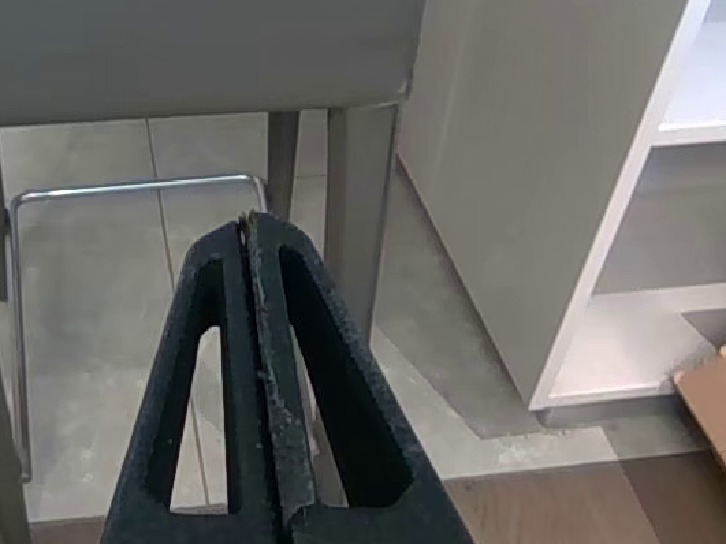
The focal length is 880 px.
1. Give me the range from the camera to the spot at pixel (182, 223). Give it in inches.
54.6 in.
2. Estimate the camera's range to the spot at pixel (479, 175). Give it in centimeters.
113.6 cm.
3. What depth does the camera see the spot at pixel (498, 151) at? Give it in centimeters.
107.8 cm.
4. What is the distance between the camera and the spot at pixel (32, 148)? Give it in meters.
1.492 m.
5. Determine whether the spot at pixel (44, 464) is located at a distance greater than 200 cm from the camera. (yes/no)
No.
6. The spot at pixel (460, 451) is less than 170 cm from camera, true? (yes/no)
Yes.
